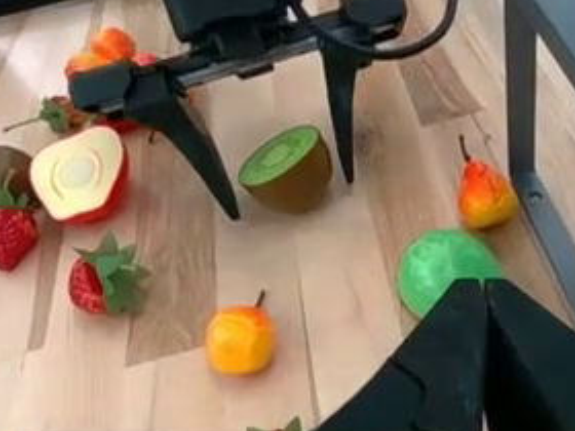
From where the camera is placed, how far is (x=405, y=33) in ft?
1.566

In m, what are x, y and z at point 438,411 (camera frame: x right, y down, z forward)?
(0.014, 0.019, 0.062)

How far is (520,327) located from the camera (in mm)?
81

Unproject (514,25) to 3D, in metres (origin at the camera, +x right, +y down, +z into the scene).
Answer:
(0.101, -0.085, 0.283)

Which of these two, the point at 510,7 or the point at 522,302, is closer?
the point at 522,302

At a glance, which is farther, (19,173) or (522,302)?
(19,173)

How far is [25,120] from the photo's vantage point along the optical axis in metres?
0.524

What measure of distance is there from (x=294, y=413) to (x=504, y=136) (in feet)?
0.657

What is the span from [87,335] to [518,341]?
0.321m

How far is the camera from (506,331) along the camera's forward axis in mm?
81

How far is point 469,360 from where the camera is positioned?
0.073 m

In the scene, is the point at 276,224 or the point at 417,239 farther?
the point at 276,224

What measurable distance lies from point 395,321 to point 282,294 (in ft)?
0.204

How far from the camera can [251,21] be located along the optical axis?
0.356 m

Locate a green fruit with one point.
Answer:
(450,269)

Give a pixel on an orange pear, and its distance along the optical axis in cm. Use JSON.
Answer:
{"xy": [481, 193], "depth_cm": 32.7}

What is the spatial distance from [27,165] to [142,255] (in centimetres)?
9.8

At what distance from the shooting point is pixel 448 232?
1.049 ft

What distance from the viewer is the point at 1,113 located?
0.537 metres
